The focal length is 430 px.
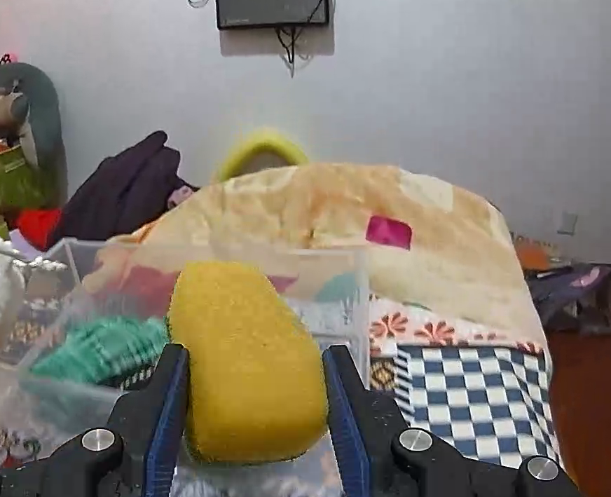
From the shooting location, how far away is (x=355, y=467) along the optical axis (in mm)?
75

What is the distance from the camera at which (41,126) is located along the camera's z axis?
1.489m

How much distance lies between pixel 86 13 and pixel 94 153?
0.619m

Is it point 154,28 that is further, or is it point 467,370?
point 154,28

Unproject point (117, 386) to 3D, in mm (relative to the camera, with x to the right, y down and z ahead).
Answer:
(-129, 97, 270)

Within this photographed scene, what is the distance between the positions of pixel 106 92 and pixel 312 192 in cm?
120.9

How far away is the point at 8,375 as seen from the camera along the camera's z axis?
0.192 meters

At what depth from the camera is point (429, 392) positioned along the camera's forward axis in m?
0.284

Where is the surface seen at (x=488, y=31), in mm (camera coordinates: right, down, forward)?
(688, -780, 1343)

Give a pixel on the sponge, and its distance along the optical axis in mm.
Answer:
(250, 355), 112 mm

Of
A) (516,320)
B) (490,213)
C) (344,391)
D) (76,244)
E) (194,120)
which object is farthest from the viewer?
(194,120)

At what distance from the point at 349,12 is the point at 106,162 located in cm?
97.7

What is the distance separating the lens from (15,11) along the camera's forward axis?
55.15 inches

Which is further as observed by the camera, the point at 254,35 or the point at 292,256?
the point at 254,35

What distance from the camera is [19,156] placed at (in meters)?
1.438

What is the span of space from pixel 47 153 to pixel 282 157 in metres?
0.969

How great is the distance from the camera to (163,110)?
1588 mm

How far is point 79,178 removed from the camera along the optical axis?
5.695 feet
